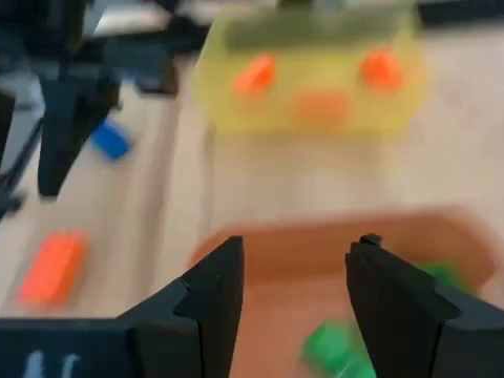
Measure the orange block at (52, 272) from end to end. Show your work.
Actual size ~ 6.7 cm
Edges: (38, 304), (72, 232)
Size in the image = sqrt((72 - 38)**2 + (304 - 232)**2) = 80 px
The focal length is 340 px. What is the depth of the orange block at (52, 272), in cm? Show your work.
Depth = focal length * actual size / size in the image = 340 * 6.7 / 80 = 28.5 cm
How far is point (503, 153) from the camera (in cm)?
35.9
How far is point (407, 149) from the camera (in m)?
0.374
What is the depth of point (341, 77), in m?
0.460
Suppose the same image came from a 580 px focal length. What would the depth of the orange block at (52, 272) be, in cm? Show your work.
Depth = focal length * actual size / size in the image = 580 * 6.7 / 80 = 48.6 cm
